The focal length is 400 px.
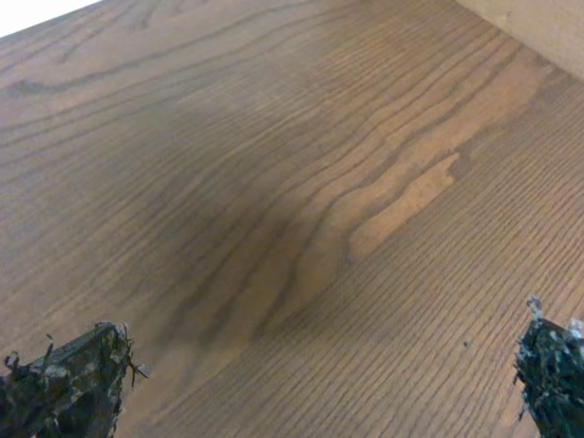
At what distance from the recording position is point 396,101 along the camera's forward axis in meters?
0.327

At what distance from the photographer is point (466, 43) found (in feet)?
1.201

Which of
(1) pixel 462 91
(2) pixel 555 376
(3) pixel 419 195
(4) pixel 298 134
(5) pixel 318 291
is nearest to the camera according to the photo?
(2) pixel 555 376

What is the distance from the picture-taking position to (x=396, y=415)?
21.1 centimetres

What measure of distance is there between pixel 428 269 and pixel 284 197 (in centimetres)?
10.9

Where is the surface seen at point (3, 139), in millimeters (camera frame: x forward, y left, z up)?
(301, 213, 59)

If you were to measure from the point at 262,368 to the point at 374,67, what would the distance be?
0.267 meters

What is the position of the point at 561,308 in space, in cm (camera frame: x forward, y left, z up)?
(24.0, -17.1, -5.7)

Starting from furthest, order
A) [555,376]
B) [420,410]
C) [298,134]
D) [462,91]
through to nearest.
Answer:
[462,91] > [298,134] > [420,410] > [555,376]

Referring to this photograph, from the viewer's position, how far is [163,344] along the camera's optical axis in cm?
22.9

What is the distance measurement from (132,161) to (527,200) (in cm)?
29.1

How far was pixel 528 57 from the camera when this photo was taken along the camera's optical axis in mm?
357

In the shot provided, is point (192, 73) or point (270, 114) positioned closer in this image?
point (270, 114)

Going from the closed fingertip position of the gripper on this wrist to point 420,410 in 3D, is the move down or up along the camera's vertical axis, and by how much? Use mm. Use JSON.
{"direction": "down", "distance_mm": 71}

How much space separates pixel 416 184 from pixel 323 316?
12.1 cm

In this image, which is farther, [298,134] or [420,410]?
[298,134]

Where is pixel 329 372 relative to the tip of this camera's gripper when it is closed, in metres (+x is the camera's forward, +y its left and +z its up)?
(0.127, -0.016, -0.052)

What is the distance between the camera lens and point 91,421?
3.42 inches

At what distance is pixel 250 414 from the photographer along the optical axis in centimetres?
21.2

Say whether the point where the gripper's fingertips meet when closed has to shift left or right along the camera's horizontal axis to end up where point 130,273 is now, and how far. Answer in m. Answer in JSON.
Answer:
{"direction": "left", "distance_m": 0.105}

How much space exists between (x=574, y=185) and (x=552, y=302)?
0.339 feet

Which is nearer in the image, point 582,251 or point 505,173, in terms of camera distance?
point 582,251

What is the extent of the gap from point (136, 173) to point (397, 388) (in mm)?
223

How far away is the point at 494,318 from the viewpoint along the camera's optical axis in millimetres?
237

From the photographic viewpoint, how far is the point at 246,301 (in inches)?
9.53

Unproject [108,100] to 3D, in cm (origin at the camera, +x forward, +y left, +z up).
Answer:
(32.1, 14.6, 9.5)

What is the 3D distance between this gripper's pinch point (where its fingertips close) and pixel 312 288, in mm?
151
